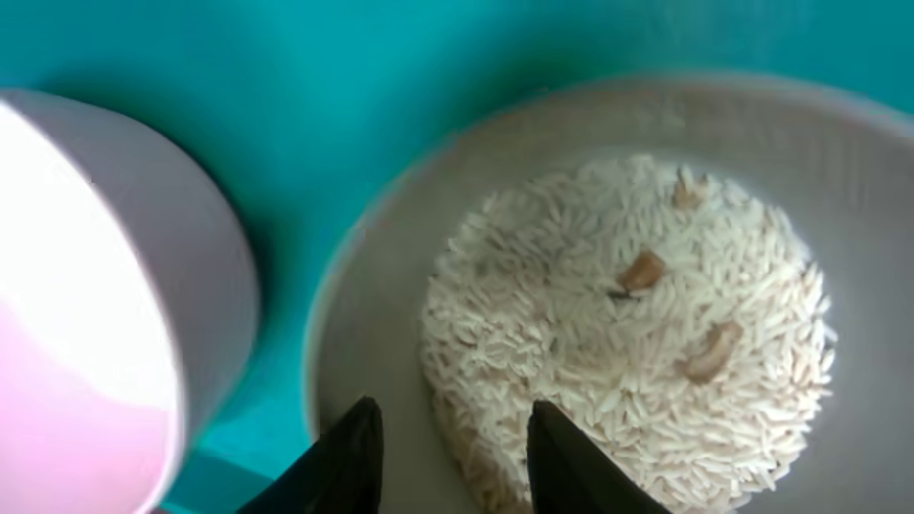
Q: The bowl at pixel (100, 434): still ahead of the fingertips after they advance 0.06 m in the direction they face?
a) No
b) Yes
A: a) No
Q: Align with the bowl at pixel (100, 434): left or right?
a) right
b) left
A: b) left
